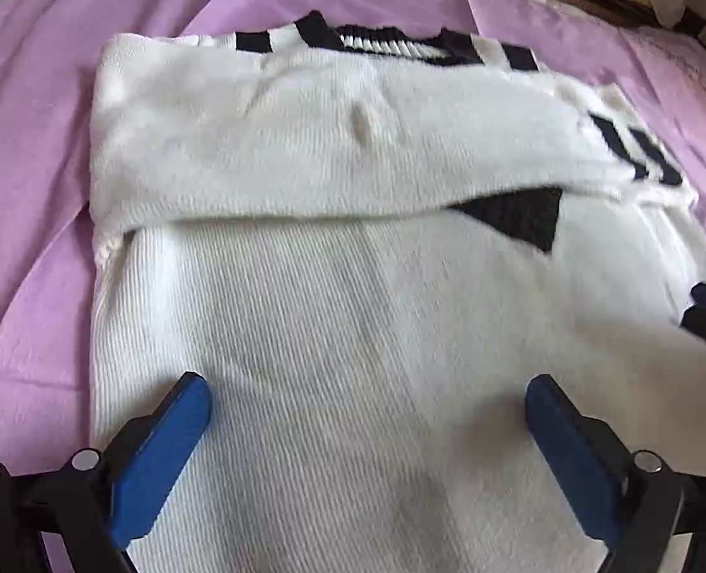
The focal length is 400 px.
Out of the striped neckband at (382, 38) and the spot at (332, 157), the one further from the camera is the striped neckband at (382, 38).
Measured from the camera, the white knit sweater at (370, 312) is 12.0 centimetres away.
The spot at (204, 269) lies at a distance from the spot at (161, 121) of about 8.5 centimetres.
The spot at (204, 269) sits 11.8 centimetres from the camera.
Of the spot at (589, 363) and the spot at (211, 39), the more remote from the camera is the spot at (211, 39).
